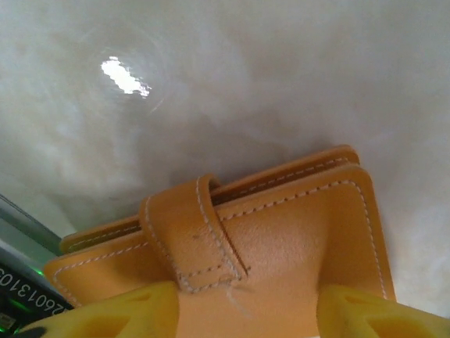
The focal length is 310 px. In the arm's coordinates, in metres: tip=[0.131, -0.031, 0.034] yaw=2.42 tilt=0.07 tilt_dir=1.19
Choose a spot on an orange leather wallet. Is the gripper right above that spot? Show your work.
Orange leather wallet: pixel (281, 246)
Spot straight below the gripper: (247, 286)
Gap right in the picture: about 0.010 m
Gap up in the picture: about 0.016 m
Picture right, in the arm's axes = (cos(yaw), sin(yaw)) = (cos(2.42), sin(2.42)) = (-0.751, 0.661)
Picture up, in the arm's axes = (-sin(yaw), cos(yaw)) = (-0.661, -0.751)
Move = gap right * picture right + gap up * picture up = 0.010 * (-0.751, 0.661) + 0.016 * (-0.661, -0.751) = (-0.018, -0.005) m
Goal = tip + move = (0.131, -0.031) + (-0.018, -0.005) = (0.113, -0.036) m
Distance to move = sqrt((-0.018)^2 + (-0.005)^2) = 0.019 m
Lined up (within 0.02 m)? 0.019 < 0.02, so yes
